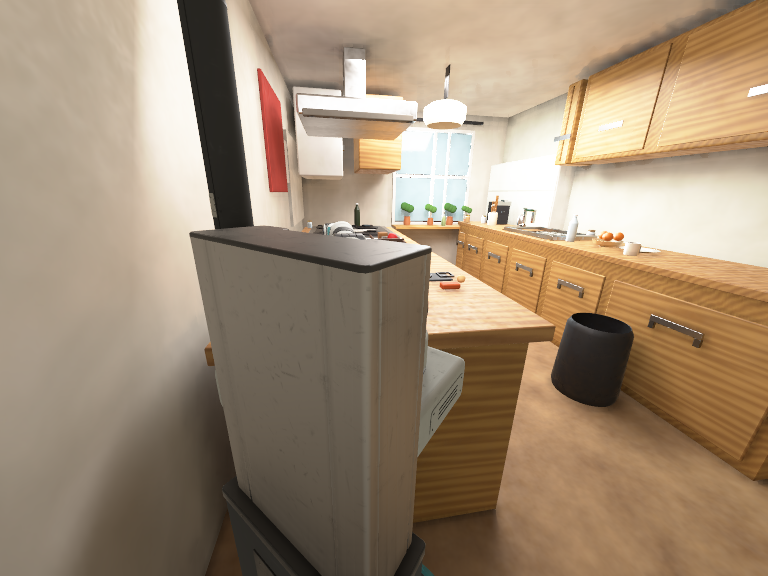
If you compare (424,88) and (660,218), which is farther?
(424,88)

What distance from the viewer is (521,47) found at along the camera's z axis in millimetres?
2473

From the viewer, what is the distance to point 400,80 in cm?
324.0

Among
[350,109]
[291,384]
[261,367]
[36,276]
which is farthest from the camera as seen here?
[350,109]

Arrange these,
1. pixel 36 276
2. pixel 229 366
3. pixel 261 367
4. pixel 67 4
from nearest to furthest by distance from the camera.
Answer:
1. pixel 261 367
2. pixel 229 366
3. pixel 36 276
4. pixel 67 4

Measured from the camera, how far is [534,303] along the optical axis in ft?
9.79

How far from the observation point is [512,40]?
2364mm

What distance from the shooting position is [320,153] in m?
3.50

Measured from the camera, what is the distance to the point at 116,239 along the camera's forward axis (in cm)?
68.7

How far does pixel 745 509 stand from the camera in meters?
1.32

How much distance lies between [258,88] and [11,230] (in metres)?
2.17

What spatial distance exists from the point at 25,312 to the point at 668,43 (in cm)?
372.8

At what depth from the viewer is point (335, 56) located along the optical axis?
269.9 centimetres

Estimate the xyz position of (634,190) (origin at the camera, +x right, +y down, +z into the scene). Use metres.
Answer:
(2.430, -0.946, 2.766)

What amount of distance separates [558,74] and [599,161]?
1043mm

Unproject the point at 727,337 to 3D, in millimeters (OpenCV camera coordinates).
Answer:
(1822, 263, 1512)

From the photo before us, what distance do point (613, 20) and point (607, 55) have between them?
2.112 feet

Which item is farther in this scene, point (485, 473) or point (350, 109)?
point (350, 109)

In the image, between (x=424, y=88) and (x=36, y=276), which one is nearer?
(x=36, y=276)

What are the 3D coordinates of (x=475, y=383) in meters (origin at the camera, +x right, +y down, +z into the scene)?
(0.337, 0.352, 1.049)

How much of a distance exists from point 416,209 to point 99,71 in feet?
14.65

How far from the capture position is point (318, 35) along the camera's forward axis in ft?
7.69

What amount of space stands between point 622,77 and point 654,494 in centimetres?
313.4
